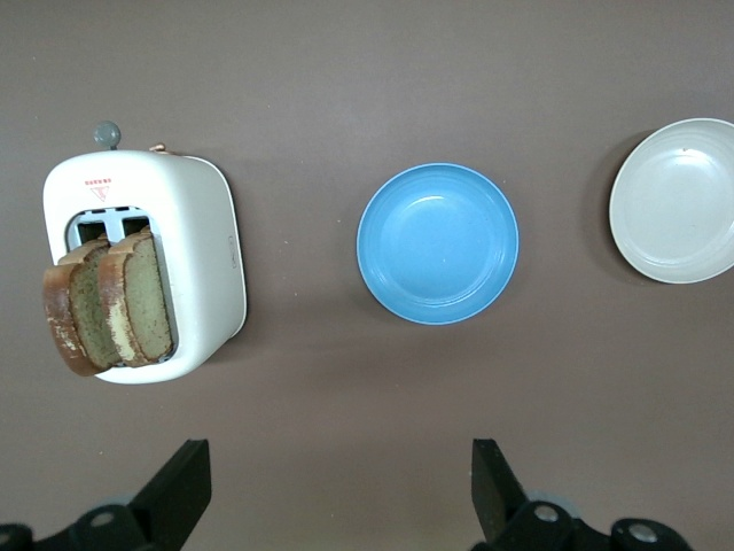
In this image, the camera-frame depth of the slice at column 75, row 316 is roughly 35.0 centimeters.
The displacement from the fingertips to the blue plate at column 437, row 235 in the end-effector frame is 9.4 centimeters to the right, 8.3 centimeters up and 40.7 centimeters forward.
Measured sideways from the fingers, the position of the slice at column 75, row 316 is 22.5 centimeters to the left.
